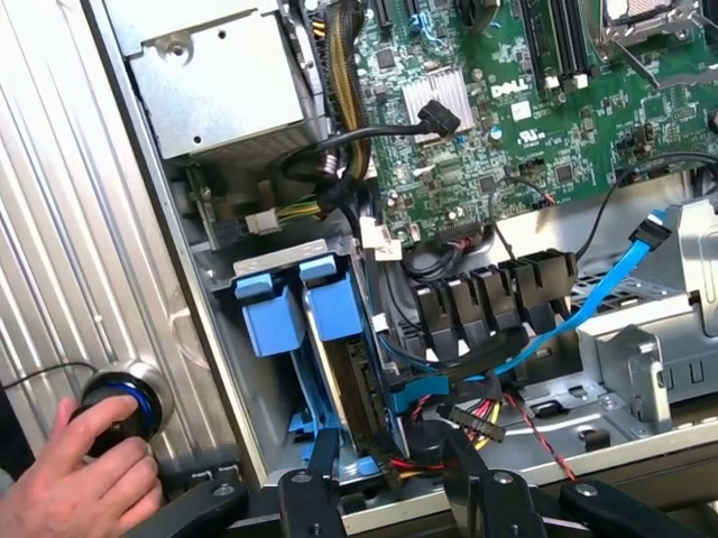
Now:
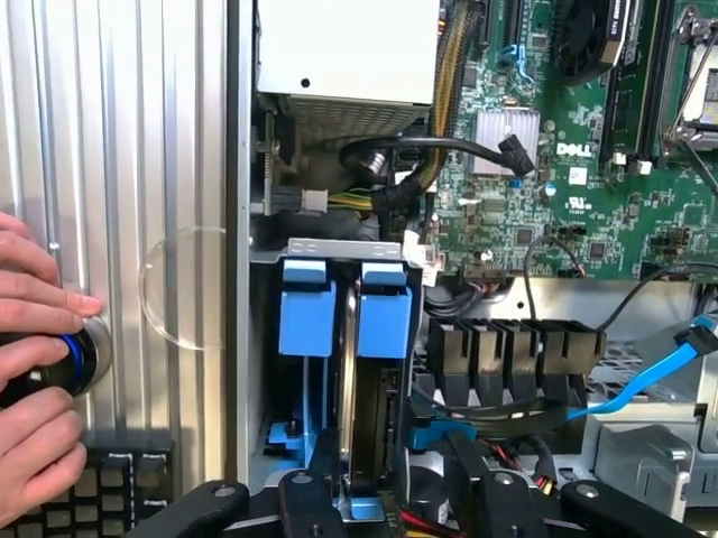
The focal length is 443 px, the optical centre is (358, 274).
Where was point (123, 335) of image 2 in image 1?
[175, 377]
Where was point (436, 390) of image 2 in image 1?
[428, 350]
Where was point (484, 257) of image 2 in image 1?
[452, 215]
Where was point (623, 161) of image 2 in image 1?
[556, 83]
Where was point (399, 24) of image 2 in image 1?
[253, 65]
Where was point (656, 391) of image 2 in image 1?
[649, 291]
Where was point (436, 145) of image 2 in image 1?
[349, 139]
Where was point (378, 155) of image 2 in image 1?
[328, 156]
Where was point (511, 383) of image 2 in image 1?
[496, 325]
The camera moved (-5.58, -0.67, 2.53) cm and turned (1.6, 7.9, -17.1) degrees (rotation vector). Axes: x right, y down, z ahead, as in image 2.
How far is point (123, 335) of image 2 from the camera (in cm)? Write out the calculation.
Same point in image 1: (175, 377)
Lens distortion: small
Corrected for the turn = (175, 377) rotated by (-1.6, -7.9, 17.1) degrees = (71, 325)
Disparity in x = 71 - 123 = -52 px
Pixels from centre = 71 - 358 = -287 px
Depth = (focal length * move right - pixels from centre * move ahead) / disparity = (443 * (-5.58) - (-287) * 2.53) / (-52) = (-2471.94 - (-726.11)) / (-52) = -1745.83 / (-52) = 33.6 cm
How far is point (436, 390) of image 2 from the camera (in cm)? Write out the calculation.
Same point in image 1: (428, 350)
Lens distortion: small
Corrected for the turn = (428, 350) rotated by (-1.6, -7.9, 17.1) degrees = (340, 370)
Disparity in x = 340 - 436 = -96 px
Pixels from centre = 340 - 358 = -18 px
Depth = (focal length * move right - pixels from centre * move ahead) / disparity = (443 * (-5.58) - (-18) * 2.53) / (-96) = (-2471.94 - (-45.54)) / (-96) = -2426.4 / (-96) = 25.3 cm
